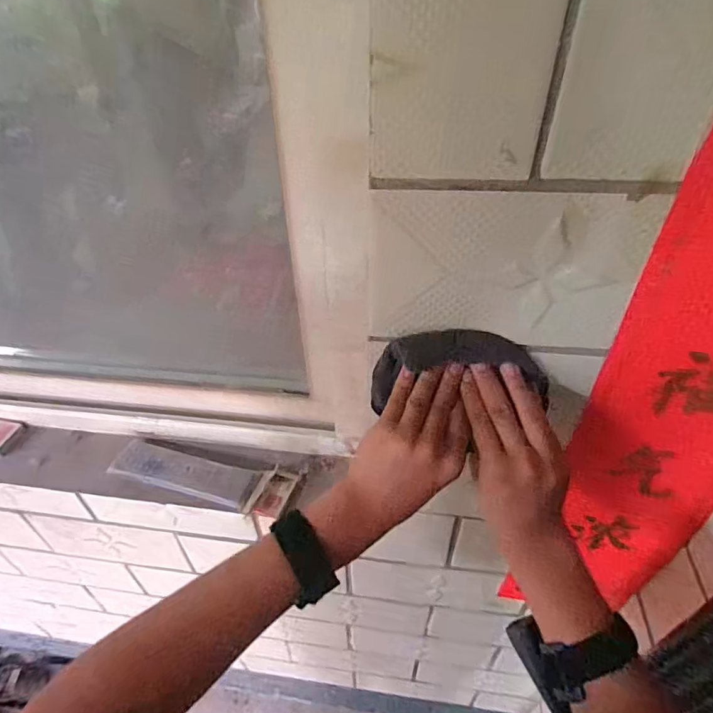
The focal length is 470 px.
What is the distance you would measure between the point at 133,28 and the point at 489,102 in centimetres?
210.1

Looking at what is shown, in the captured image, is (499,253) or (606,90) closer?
(606,90)

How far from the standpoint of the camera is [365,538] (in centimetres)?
36.2

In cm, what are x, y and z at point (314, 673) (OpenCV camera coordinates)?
(-9.5, 71.8, 107.7)

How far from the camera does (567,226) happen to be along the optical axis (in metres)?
0.327

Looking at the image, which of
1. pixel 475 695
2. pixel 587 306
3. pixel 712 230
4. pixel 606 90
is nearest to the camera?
pixel 606 90

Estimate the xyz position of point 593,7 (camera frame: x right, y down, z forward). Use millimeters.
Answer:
(125, -185, 249)

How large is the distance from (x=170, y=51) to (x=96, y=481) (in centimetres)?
172.4

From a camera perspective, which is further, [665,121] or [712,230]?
[712,230]

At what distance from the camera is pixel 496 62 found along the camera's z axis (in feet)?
0.889

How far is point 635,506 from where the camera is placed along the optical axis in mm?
515

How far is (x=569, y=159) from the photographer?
29.9 centimetres

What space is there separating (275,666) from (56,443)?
73.2 cm

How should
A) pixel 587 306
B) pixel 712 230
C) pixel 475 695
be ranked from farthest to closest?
pixel 475 695 → pixel 587 306 → pixel 712 230

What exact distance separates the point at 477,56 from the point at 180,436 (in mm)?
647

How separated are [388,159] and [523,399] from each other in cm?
21.2

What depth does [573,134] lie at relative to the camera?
290 mm

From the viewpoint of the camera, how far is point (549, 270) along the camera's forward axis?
1.150 feet

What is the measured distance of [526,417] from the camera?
375 millimetres

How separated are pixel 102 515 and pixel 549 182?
730 millimetres

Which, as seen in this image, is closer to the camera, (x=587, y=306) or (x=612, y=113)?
(x=612, y=113)

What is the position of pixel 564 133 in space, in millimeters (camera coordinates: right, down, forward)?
(127, -137, 290)

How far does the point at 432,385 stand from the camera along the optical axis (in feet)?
1.304
